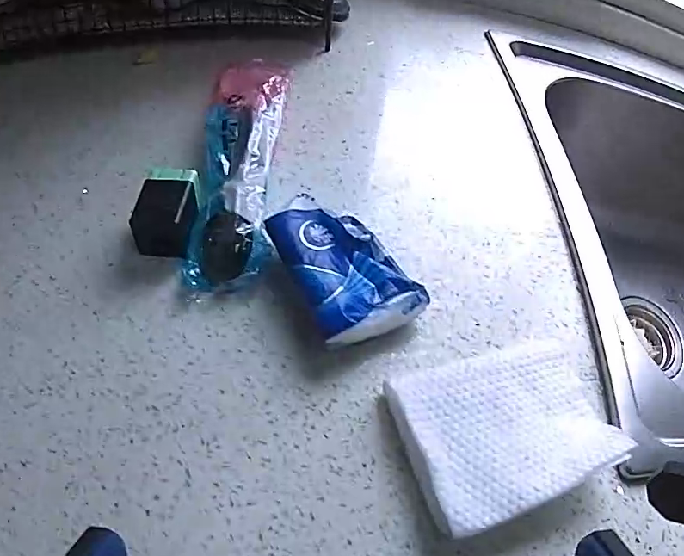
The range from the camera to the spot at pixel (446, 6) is 47 centimetres.
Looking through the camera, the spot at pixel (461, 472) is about 20 centimetres away.
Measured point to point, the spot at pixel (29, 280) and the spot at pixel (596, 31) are 58 centimetres apart.
